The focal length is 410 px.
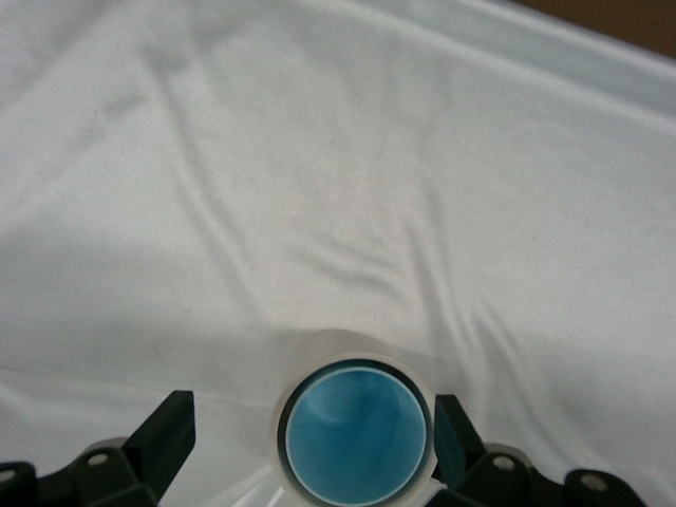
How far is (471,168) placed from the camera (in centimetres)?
31.4

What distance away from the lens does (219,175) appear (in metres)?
0.293

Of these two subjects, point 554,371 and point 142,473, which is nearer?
point 142,473

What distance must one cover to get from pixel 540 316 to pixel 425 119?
17.7 centimetres

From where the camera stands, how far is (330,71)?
0.301m

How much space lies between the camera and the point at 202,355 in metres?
0.293

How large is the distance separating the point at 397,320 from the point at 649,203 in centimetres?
22.9

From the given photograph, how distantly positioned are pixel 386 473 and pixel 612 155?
0.972 ft

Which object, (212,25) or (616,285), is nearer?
(212,25)

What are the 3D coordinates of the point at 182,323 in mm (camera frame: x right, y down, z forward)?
(-113, 47, 291)

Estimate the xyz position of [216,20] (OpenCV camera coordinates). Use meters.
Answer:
(-0.090, -0.170, 0.291)

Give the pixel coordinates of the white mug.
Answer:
[354, 349]

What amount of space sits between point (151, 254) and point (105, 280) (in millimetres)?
37

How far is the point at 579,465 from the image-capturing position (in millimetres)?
326

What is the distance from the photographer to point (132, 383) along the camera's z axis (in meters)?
0.288

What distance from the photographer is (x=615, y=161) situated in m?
0.326

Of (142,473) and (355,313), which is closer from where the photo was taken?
(142,473)

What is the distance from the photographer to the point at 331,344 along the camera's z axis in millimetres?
303
